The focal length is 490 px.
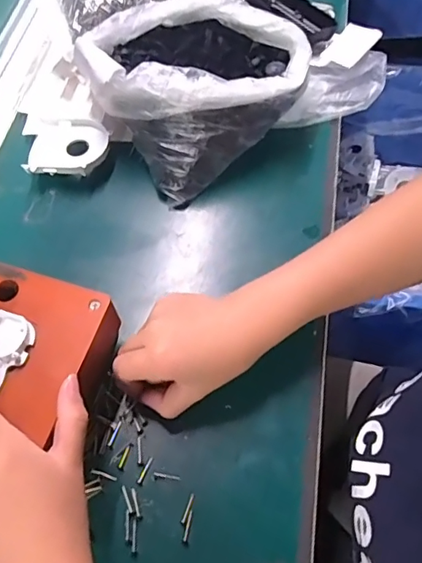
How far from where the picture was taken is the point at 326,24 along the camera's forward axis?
530 mm

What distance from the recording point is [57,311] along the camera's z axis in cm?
34.1

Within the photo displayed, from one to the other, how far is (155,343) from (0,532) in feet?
0.450

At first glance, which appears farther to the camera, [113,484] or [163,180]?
[163,180]

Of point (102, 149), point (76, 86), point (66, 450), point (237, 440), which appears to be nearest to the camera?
point (66, 450)

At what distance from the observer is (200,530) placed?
0.335m

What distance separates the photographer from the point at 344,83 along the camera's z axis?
512 mm

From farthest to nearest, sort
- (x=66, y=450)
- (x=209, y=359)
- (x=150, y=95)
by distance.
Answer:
(x=150, y=95)
(x=209, y=359)
(x=66, y=450)

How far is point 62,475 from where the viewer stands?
0.909ft

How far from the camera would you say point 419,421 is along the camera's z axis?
0.929ft

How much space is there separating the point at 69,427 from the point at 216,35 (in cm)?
41.4

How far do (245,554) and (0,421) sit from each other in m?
0.182

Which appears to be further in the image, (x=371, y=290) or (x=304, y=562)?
(x=371, y=290)

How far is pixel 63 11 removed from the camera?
1.859ft

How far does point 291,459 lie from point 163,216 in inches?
9.42

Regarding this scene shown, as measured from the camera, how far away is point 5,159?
1.612 ft

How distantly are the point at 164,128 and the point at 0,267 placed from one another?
0.631 feet

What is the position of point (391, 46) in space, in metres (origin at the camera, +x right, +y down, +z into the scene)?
(0.265, -0.348, 0.739)

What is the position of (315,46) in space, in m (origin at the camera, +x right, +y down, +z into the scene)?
(0.112, -0.255, 0.537)

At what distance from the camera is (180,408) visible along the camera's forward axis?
354mm

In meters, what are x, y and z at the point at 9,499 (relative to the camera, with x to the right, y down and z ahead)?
(-0.106, 0.114, 0.254)

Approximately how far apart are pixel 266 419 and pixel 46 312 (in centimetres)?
17.9
